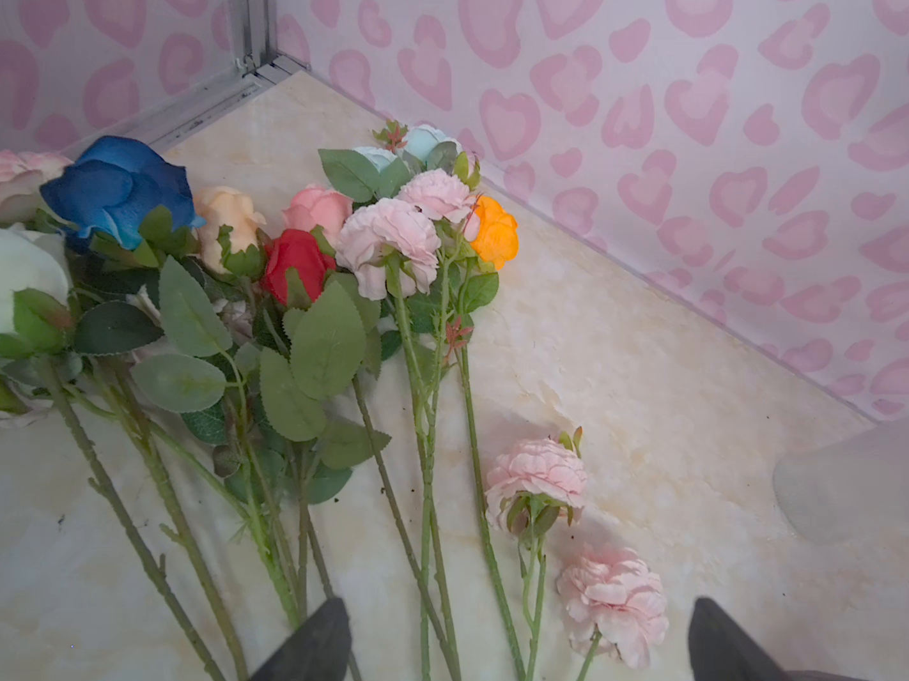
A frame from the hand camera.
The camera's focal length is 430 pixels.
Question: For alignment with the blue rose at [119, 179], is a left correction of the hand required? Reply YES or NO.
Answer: YES

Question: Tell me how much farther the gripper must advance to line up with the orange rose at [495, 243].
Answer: 14.1 inches

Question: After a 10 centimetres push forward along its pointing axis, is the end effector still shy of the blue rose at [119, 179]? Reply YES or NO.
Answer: YES

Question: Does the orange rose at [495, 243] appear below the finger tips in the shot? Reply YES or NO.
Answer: NO

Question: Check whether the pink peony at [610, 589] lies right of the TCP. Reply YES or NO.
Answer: YES

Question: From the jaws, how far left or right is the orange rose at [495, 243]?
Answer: Left: 0.5 inches

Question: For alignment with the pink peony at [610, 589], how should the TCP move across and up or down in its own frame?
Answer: Right: 2.5 inches, down: 5.8 inches

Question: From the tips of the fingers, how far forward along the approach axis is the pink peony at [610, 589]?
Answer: 4.9 inches

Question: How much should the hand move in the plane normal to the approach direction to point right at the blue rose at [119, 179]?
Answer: Left: 8.0 inches, up: 2.9 inches

